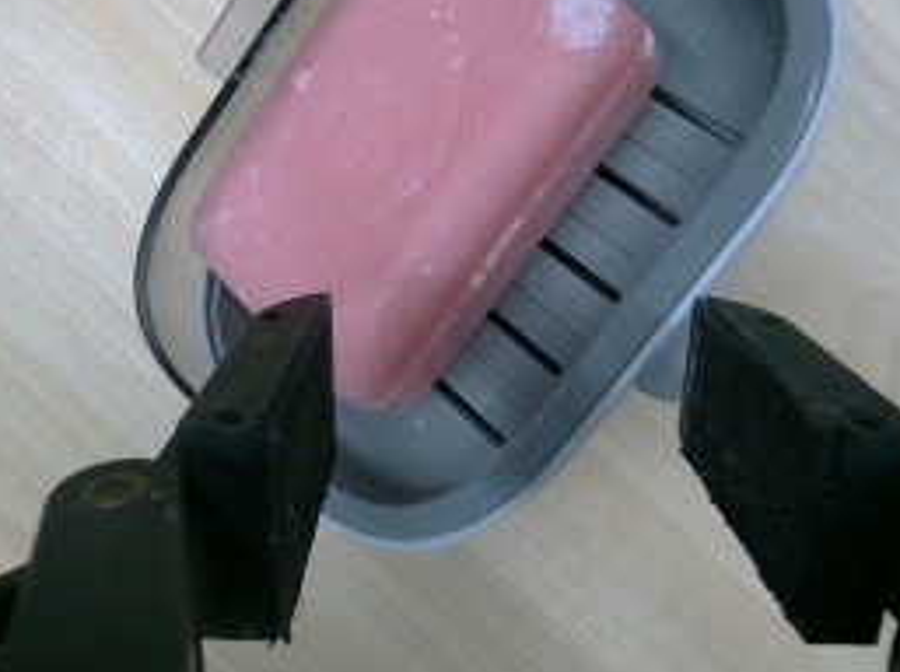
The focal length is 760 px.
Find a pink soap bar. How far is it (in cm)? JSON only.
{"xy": [432, 152], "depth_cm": 13.9}
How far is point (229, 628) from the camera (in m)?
0.074
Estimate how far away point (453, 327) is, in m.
0.142
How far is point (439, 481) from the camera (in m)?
0.155
